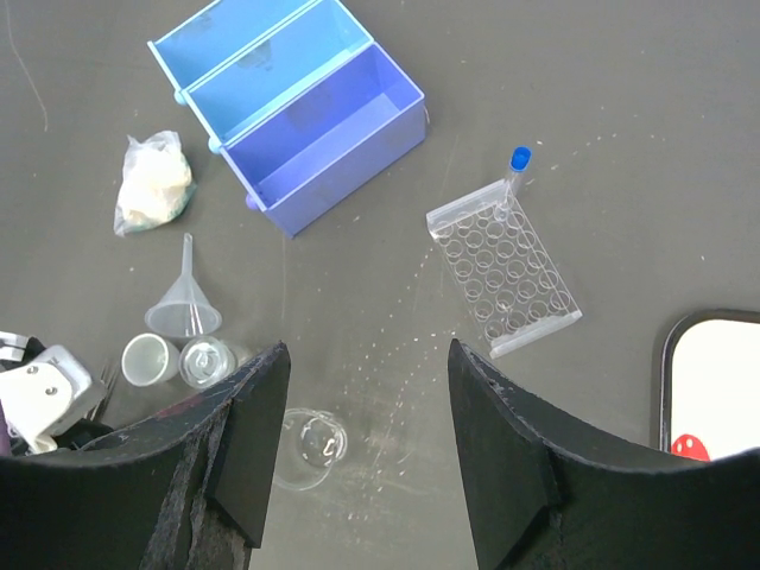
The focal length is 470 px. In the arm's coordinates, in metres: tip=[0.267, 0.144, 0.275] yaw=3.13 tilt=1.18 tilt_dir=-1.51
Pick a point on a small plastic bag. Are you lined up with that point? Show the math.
Small plastic bag: at (157, 189)
Going straight down, the gripper lands at: (421, 403)
Gap right in the image ≈ -0.250 m
Gap up in the image ≈ 0.201 m
Image right, in the arm's axes = (cos(yaw), sin(yaw)) = (cos(3.13), sin(3.13)) = (-1.000, 0.012)
Image up, in the arm's axes = (-sin(yaw), cos(yaw)) = (-0.012, -1.000)
Move = gap right × image right + gap up × image up = -0.250 × (-1.000, 0.012) + 0.201 × (-0.012, -1.000) = (0.248, -0.204) m
New position = tip + move = (0.267, 0.144) + (0.248, -0.204) = (0.515, -0.060) m
Distance to move = √(0.248² + (-0.204)²) = 0.321 m
Lined up (within 0.02 m)? 0.321 ≥ 0.02, so no
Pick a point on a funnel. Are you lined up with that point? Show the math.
Funnel: at (183, 314)
Going straight down, the gripper lands at: (421, 403)
Gap right in the image ≈ -0.216 m
Gap up in the image ≈ 0.080 m
Image right, in the arm's axes = (cos(yaw), sin(yaw)) = (cos(3.13), sin(3.13)) = (-1.000, 0.012)
Image up, in the arm's axes = (-sin(yaw), cos(yaw)) = (-0.012, -1.000)
Move = gap right × image right + gap up × image up = -0.216 × (-1.000, 0.012) + 0.080 × (-0.012, -1.000) = (0.215, -0.083) m
New position = tip + move = (0.267, 0.144) + (0.215, -0.083) = (0.482, 0.061) m
Distance to move = √(0.215² + (-0.083)²) = 0.230 m
Lined up (within 0.02 m)? 0.230 ≥ 0.02, so no
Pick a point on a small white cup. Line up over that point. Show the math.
Small white cup: at (149, 356)
Going straight down, the gripper lands at: (421, 403)
Gap right in the image ≈ -0.239 m
Gap up in the image ≈ 0.039 m
Image right, in the arm's axes = (cos(yaw), sin(yaw)) = (cos(3.13), sin(3.13)) = (-1.000, 0.012)
Image up, in the arm's axes = (-sin(yaw), cos(yaw)) = (-0.012, -1.000)
Move = gap right × image right + gap up × image up = -0.239 × (-1.000, 0.012) + 0.039 × (-0.012, -1.000) = (0.239, -0.042) m
New position = tip + move = (0.267, 0.144) + (0.239, -0.042) = (0.506, 0.102) m
Distance to move = √(0.239² + (-0.042)²) = 0.243 m
Lined up already (within 0.02 m)? 0.243 ≥ 0.02, so no
